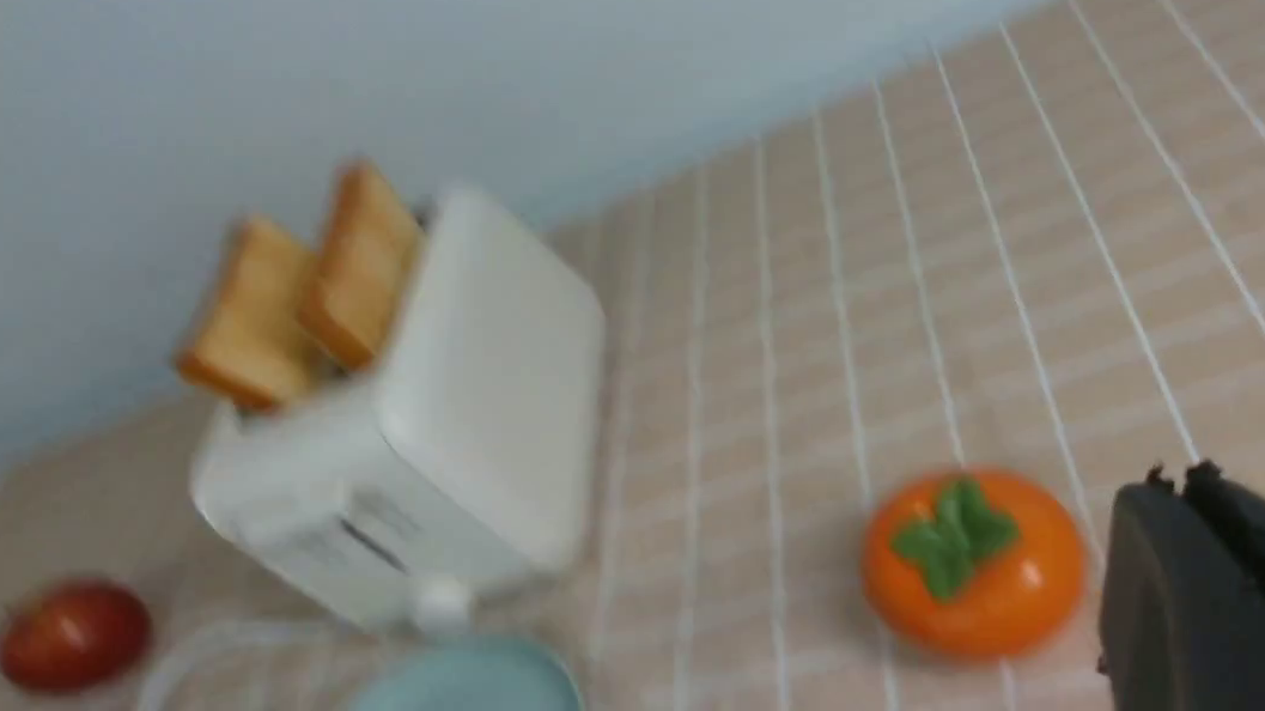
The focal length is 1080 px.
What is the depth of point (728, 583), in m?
0.53
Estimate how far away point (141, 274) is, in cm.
90.3
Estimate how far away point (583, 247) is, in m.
0.83
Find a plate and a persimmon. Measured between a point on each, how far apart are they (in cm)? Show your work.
Plate: at (488, 673), depth: about 53.4 cm
Persimmon: at (973, 569), depth: about 40.5 cm
Gap in the image plane: about 22.7 cm
Depth gap = 53.4 - 40.5 = 12.9 cm
Distance = sqrt(gap in the image plane^2 + depth gap^2) = sqrt(22.7^2 + 12.9^2) = 26.1 cm
